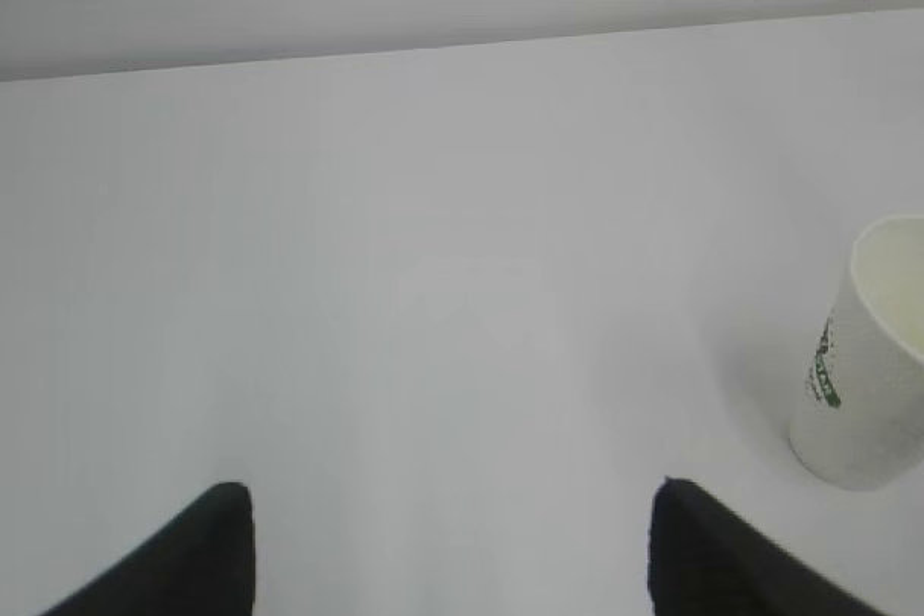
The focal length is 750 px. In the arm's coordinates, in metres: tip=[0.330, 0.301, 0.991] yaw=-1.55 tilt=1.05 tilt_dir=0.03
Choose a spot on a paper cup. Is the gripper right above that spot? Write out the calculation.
Paper cup: at (867, 367)
Spot straight below the gripper: below the picture
Error right in the picture ≈ 0.174 m
Error up in the picture ≈ 0.137 m
Picture right, in the arm's axes = (cos(yaw), sin(yaw)) = (cos(-1.55), sin(-1.55)) = (0.021, -1.000)
Picture up, in the arm's axes = (-sin(yaw), cos(yaw)) = (1.000, 0.021)
Move = error right * picture right + error up * picture up = 0.174 * (0.021, -1.000) + 0.137 * (1.000, 0.021) = (0.141, -0.171) m
Target = tip + move = (0.330, 0.301) + (0.141, -0.171) = (0.471, 0.130) m
Length of the move = sqrt(0.141^2 + (-0.171)^2) = 0.222 m
Lined up (within 0.02 m)? 0.222 >= 0.02, so no
